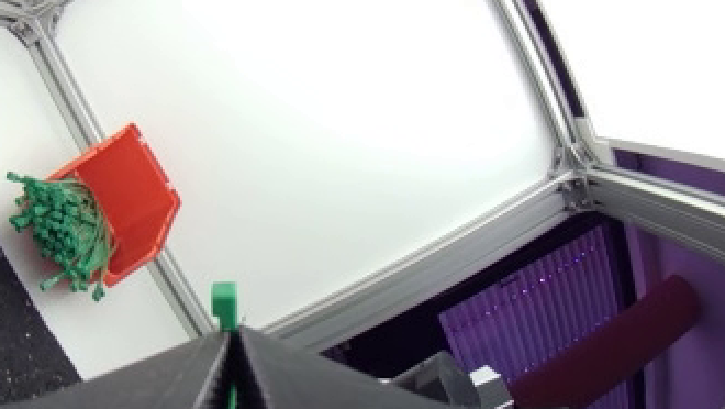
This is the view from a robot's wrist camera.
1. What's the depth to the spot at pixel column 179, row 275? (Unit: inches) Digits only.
31.7
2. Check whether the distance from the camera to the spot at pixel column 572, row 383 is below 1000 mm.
No.
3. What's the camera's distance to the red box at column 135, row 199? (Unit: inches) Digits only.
26.5
